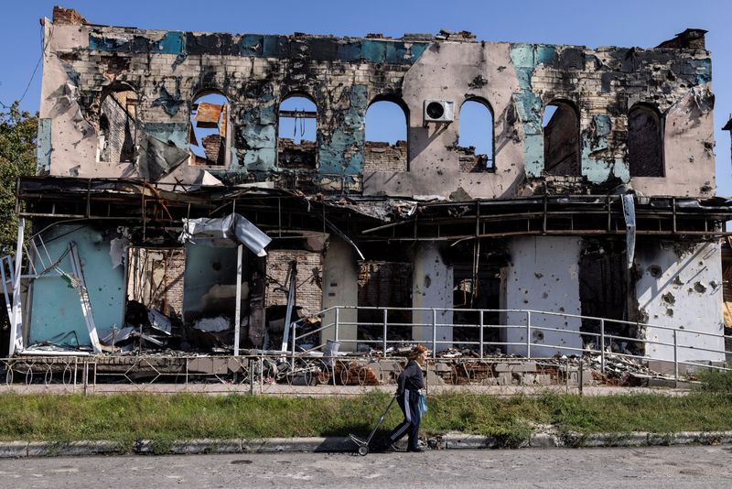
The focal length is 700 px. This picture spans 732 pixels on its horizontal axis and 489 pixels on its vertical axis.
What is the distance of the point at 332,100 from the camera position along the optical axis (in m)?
17.1

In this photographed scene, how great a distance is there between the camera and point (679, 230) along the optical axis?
16.1m

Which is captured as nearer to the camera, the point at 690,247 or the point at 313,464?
the point at 313,464

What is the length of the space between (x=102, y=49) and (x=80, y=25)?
0.82m

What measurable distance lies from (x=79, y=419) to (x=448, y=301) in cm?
892

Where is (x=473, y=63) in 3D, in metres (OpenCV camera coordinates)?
(2.71, -4.56, 17.56)

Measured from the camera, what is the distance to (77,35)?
16.9 m

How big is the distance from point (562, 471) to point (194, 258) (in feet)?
34.0

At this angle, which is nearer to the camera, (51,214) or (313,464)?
(313,464)

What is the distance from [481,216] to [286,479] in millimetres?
9220

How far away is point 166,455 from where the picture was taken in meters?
9.07

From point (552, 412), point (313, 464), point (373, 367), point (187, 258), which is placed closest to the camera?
point (313, 464)

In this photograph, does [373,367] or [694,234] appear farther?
[694,234]

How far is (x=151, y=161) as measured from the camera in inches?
652

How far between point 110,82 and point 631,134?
14.7m

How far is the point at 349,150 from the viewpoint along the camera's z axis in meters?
17.0

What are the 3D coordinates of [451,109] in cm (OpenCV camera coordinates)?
(208, -328, 1692)

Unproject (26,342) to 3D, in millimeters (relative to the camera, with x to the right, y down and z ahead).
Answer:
(-7551, 2191, 15492)

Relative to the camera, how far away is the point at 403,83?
56.9 ft

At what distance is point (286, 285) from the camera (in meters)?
21.9

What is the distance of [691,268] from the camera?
16.6 metres

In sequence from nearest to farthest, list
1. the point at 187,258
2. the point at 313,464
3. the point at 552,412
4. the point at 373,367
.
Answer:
the point at 313,464, the point at 552,412, the point at 373,367, the point at 187,258

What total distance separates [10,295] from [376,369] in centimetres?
917
